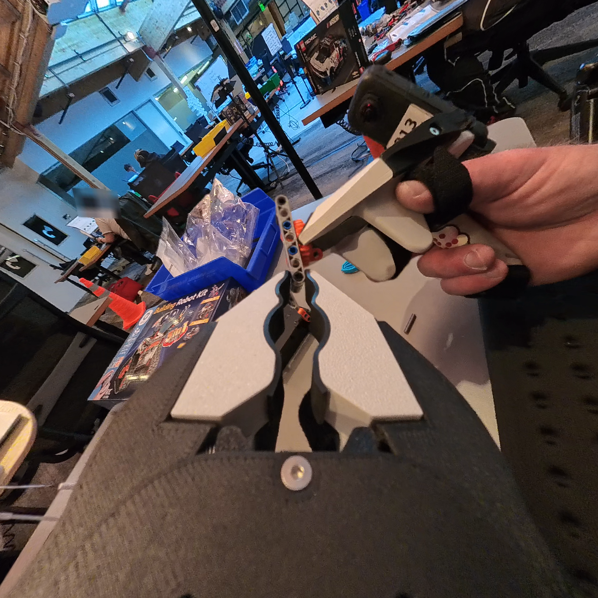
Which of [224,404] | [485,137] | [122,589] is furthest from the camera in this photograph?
[485,137]

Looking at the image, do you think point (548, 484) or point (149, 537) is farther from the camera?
point (548, 484)

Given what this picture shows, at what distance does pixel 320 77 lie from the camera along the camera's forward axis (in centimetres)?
141.9

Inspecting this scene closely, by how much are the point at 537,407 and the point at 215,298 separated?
41.6 centimetres

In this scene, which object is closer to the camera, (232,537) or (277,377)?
(232,537)

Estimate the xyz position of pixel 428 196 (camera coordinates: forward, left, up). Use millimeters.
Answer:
(143, -74, 58)

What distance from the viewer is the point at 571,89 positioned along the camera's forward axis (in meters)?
1.27

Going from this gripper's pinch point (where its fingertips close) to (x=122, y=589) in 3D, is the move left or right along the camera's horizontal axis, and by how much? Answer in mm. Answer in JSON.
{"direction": "left", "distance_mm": 26}

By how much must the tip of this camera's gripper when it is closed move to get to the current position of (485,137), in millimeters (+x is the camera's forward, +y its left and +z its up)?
(42, -144, 109)

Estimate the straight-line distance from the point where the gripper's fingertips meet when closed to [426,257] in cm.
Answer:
9.7

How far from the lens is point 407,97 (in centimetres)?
19.5

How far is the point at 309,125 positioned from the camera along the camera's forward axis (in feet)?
12.57

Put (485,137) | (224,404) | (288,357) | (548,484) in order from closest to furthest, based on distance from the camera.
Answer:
(224,404) < (548,484) < (485,137) < (288,357)

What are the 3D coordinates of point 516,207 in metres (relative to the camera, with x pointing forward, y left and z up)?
(0.147, -0.128, 0.054)

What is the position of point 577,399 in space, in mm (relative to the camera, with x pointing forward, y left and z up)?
(158, -175, -63)

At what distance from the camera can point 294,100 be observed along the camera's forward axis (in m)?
4.75

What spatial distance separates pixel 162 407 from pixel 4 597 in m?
0.67

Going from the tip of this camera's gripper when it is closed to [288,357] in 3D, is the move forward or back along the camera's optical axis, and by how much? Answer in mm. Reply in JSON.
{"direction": "forward", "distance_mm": 184}

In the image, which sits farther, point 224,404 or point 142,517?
point 224,404

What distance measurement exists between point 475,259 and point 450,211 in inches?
1.40

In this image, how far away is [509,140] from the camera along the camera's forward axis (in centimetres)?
34.9

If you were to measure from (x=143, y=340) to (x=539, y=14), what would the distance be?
79.25 inches

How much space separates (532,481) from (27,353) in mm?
1453

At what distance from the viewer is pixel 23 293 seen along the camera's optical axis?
38.24 inches

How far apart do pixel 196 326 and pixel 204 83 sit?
6.43 m

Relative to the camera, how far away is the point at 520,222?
15.3cm

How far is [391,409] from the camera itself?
65mm
